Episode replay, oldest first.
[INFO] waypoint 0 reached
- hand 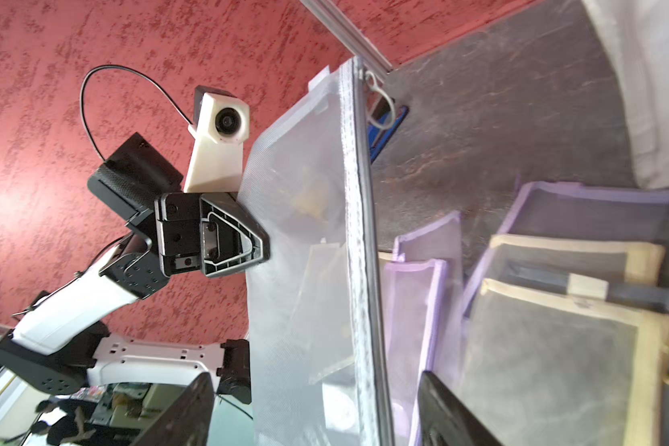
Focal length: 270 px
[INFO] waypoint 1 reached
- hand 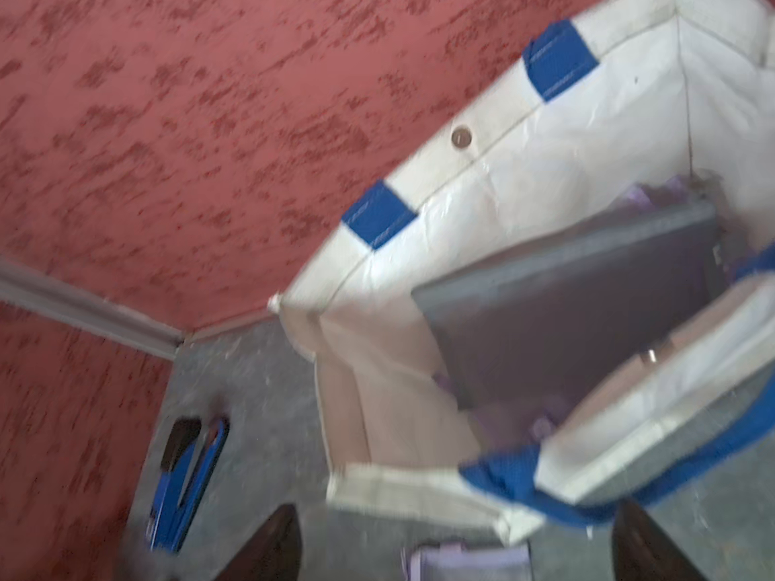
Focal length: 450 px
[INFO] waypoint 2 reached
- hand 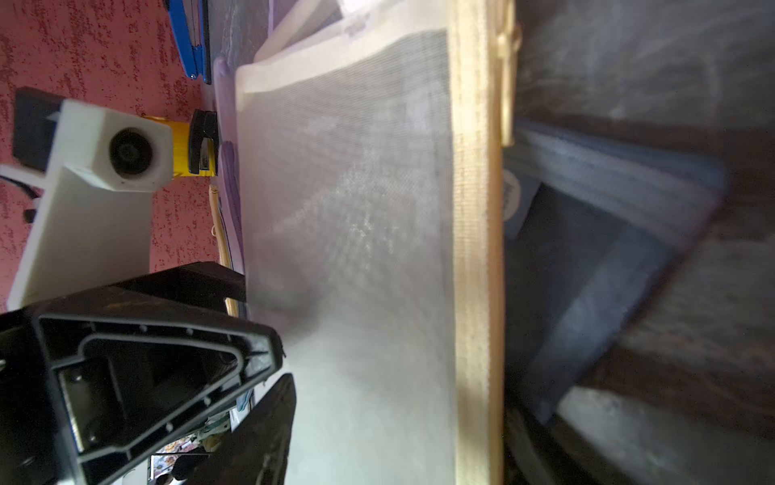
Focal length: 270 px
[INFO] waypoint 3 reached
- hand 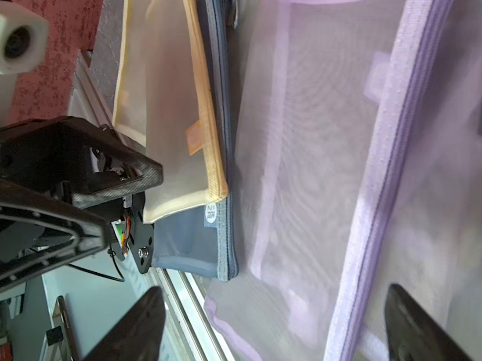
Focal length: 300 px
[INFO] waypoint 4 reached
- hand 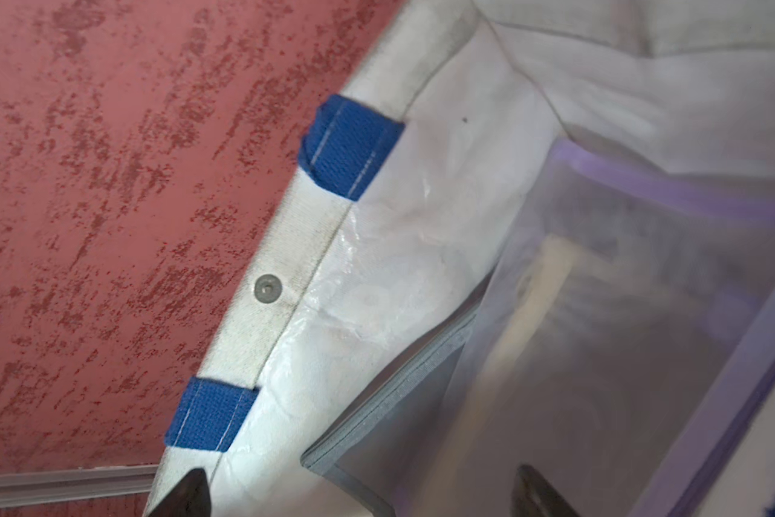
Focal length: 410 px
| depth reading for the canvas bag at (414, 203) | 199 millimetres. |
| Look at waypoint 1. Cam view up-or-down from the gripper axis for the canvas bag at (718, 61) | Up. |
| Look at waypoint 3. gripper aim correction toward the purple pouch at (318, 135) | Right by 26 millimetres and up by 17 millimetres. |
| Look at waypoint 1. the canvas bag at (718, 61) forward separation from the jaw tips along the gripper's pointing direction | 217 millimetres. |
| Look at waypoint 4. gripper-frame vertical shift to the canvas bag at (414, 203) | Up by 23 millimetres. |
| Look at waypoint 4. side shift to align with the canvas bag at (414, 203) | Right by 29 millimetres. |
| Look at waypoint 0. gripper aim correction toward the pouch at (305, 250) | Left by 4 millimetres and up by 8 millimetres. |
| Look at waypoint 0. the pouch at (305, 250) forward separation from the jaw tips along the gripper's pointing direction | 79 millimetres. |
